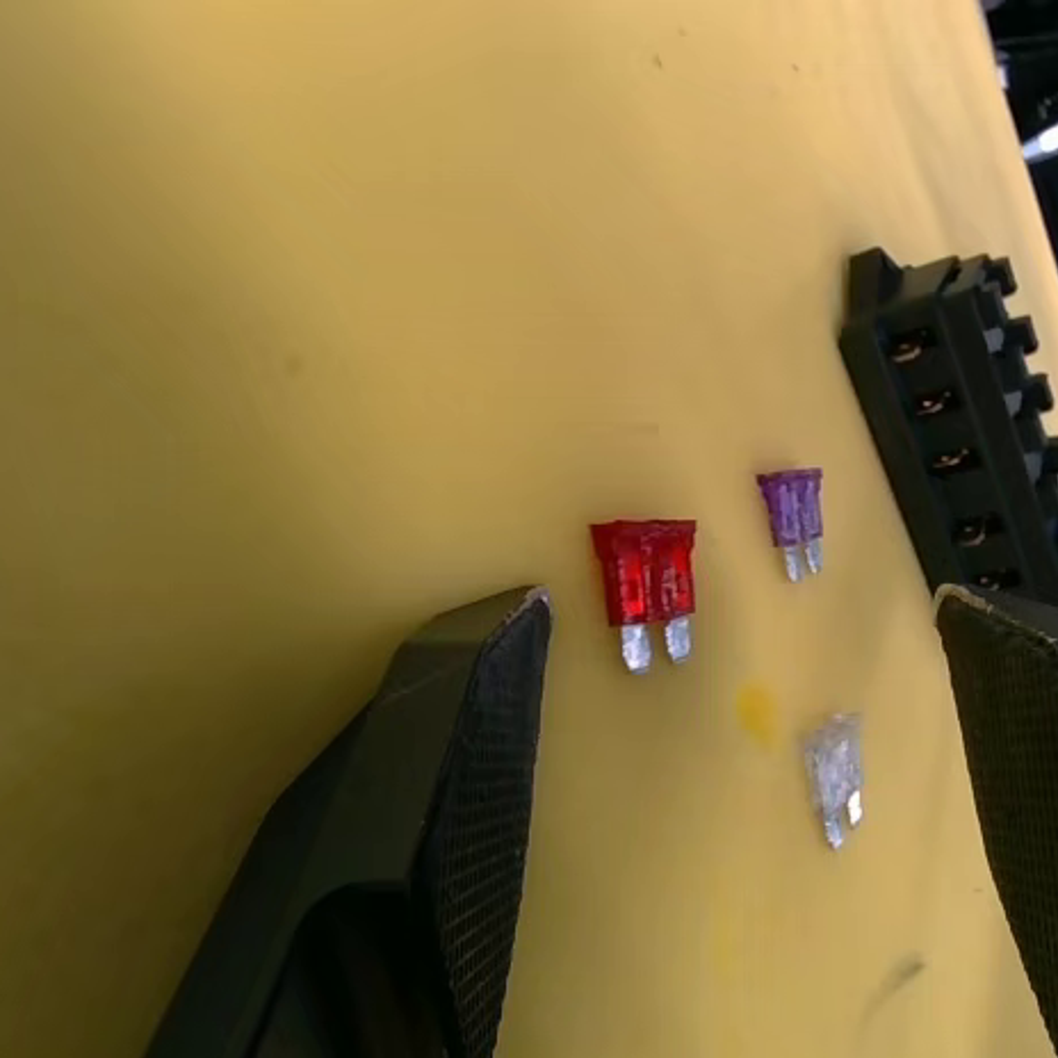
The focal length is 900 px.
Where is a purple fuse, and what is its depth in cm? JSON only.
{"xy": [792, 507], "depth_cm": 15.0}
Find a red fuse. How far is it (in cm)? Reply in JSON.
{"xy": [644, 573], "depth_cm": 11.1}
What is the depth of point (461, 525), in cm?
9.1
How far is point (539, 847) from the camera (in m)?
0.088
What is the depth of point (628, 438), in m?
0.119
